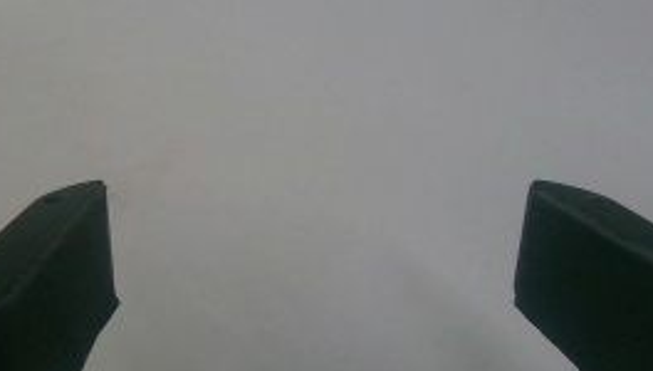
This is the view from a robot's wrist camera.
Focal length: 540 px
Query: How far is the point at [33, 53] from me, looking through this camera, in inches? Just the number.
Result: 9
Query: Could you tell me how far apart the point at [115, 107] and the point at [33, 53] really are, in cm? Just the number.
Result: 5
